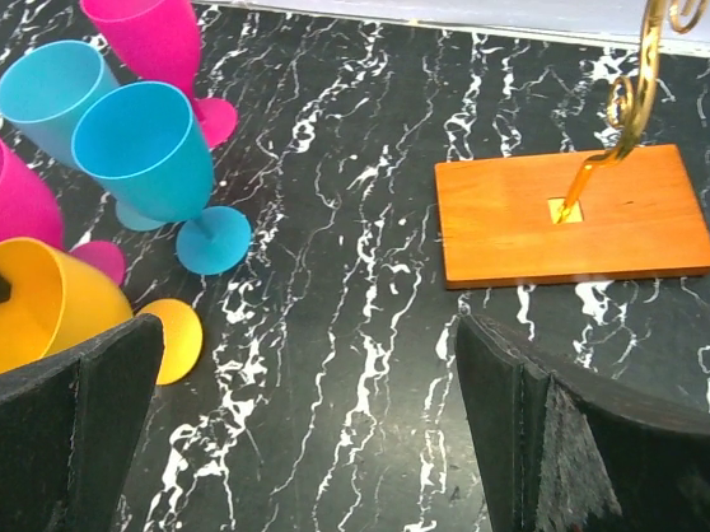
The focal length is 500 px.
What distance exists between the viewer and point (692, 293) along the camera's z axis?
412 millimetres

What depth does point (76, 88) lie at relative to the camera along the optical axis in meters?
0.41

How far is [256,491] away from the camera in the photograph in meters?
0.38

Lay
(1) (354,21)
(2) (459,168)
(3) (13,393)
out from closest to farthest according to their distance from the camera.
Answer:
(3) (13,393) → (2) (459,168) → (1) (354,21)

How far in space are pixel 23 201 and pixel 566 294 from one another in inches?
16.75

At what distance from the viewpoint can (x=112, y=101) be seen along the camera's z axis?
1.143ft

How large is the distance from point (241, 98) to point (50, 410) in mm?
525

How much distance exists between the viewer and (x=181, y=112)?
35.4 centimetres

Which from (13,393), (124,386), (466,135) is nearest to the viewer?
(13,393)

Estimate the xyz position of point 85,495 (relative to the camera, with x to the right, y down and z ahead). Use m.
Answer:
(-0.054, 0.046, 0.097)

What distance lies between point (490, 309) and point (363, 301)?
0.352 feet

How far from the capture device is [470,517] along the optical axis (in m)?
0.36

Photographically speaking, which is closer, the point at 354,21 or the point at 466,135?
the point at 466,135

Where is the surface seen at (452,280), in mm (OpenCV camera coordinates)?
(80, 12, 419)

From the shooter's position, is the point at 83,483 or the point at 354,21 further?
the point at 354,21

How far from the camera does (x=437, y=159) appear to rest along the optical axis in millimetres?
494

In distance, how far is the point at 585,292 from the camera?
42.1 cm

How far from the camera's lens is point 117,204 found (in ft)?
1.67

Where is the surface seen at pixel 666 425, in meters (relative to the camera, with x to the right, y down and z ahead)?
(0.040, 0.021, 0.066)

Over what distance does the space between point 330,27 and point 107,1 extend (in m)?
0.26

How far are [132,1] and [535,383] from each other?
0.48 meters

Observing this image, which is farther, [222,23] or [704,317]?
[222,23]

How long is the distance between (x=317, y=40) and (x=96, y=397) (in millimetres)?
566
